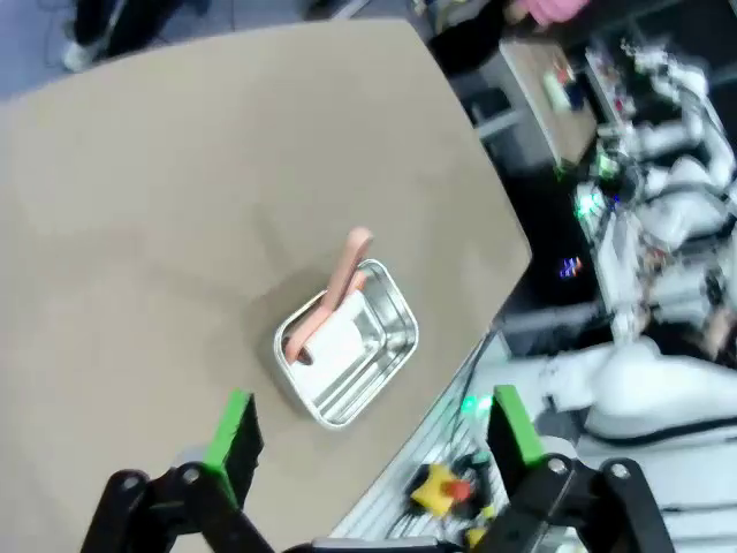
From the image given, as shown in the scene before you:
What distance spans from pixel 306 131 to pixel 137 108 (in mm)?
227

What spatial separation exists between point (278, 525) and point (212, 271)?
281 mm

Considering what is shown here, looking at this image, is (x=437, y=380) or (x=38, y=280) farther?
(x=437, y=380)

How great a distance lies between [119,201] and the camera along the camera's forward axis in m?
0.35

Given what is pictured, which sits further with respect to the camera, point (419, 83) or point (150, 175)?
point (419, 83)

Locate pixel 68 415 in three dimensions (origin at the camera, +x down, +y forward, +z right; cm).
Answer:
(11.5, 28.4, -25.9)

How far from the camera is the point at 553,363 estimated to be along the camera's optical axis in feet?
2.62

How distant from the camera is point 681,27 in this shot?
2.71 meters

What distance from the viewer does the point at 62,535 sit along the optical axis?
0.24m

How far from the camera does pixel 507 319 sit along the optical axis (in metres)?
2.19

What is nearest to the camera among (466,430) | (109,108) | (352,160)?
(109,108)

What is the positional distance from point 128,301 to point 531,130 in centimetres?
173.7

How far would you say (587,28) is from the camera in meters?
3.39

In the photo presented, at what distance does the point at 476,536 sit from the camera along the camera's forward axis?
29.81 inches

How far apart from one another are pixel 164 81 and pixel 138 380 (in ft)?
1.08

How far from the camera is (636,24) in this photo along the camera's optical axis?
9.922 ft

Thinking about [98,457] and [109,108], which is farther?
[109,108]

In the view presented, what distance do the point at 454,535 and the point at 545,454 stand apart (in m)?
0.85

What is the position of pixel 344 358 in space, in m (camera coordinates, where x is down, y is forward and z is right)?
(0.092, 0.499, -0.028)

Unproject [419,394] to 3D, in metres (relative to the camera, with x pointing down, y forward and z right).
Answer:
(0.158, 0.575, 0.073)

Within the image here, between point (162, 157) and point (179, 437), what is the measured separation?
11.18 inches

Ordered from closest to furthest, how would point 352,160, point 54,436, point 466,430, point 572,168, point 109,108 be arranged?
point 54,436 < point 109,108 < point 352,160 < point 466,430 < point 572,168

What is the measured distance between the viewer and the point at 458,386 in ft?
2.85
